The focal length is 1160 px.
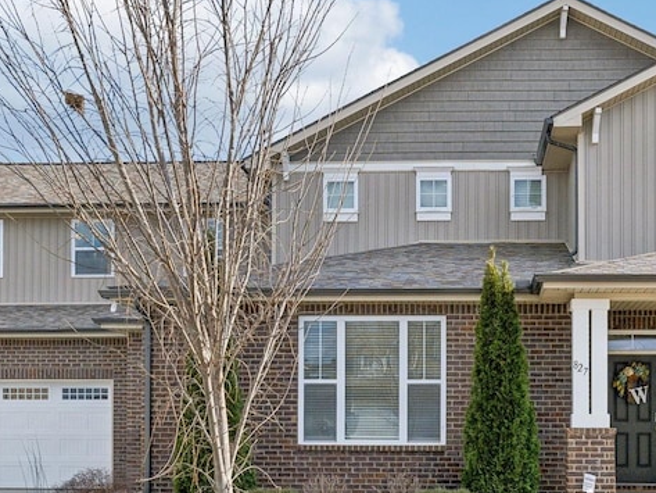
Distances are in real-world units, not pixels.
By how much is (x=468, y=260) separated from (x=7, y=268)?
10.5 metres

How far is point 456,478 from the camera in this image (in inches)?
612

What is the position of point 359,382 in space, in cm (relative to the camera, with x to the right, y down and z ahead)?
(44, 186, 1587)

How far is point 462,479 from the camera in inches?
574

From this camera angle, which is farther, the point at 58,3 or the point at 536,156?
the point at 536,156

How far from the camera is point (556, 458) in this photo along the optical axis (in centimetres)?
1544

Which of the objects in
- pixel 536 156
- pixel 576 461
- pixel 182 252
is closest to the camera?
pixel 182 252

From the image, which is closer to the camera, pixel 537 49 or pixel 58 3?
pixel 58 3

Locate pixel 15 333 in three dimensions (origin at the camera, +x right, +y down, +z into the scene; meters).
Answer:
(-5.61, 1.59, 21.60)

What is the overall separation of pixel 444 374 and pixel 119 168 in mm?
8904

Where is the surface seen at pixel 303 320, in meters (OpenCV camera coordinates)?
(-0.33, 0.98, 15.57)

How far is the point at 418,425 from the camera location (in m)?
15.8

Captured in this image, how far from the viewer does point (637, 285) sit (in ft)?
45.9

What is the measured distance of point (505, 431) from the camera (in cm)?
1435

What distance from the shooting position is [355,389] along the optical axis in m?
15.9

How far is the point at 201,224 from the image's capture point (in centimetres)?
752

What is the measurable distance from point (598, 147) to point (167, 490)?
781 centimetres

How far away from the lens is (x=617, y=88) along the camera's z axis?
650 inches

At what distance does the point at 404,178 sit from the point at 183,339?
12037mm

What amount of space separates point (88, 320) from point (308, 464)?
783 centimetres

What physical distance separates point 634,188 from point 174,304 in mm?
10161

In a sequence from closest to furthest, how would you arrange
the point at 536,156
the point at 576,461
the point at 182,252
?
the point at 182,252 < the point at 576,461 < the point at 536,156

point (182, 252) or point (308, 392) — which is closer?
point (182, 252)
